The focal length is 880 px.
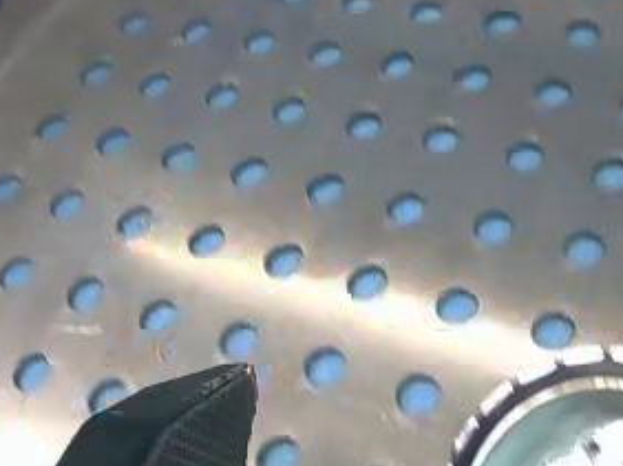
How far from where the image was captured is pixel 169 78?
0.186m

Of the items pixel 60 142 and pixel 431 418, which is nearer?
pixel 431 418

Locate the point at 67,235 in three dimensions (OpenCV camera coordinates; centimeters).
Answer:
(-4.3, 0.1, 16.7)

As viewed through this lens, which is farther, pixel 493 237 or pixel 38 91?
pixel 38 91

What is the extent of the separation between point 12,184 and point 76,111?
0.78 inches

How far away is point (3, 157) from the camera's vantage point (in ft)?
0.598

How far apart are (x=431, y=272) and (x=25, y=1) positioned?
0.370 feet

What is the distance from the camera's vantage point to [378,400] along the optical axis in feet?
0.427

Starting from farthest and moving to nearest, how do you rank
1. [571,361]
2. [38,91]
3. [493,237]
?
[38,91], [493,237], [571,361]

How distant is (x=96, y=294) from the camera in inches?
6.20

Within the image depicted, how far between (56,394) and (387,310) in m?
0.055

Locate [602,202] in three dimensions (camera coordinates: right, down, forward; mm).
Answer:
(48, -5, 140)

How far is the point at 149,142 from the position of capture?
17.5 centimetres

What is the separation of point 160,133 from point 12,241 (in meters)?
0.033

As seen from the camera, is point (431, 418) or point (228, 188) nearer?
point (431, 418)

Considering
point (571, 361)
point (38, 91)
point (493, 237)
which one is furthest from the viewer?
point (38, 91)

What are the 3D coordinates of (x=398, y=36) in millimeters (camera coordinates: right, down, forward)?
(18, -39, 174)

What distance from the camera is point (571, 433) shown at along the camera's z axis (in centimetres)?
10.6

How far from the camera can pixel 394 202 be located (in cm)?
15.2

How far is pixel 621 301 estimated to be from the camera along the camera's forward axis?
0.421 feet

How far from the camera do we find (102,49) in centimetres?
19.5

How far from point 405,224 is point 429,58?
39 mm

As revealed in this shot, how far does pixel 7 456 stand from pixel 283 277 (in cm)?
5.1
